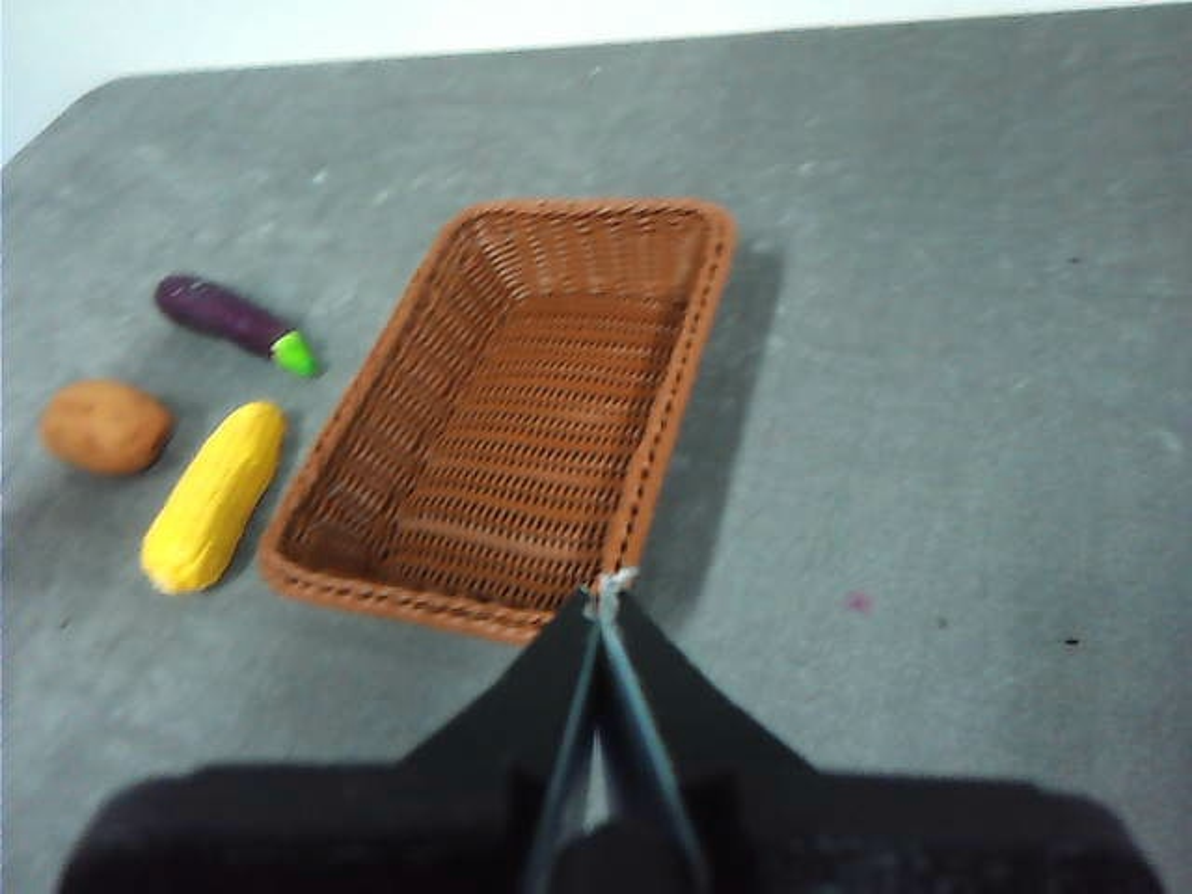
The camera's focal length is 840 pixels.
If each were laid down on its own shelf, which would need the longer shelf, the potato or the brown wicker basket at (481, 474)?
The brown wicker basket

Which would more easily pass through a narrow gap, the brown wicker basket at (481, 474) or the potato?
The potato

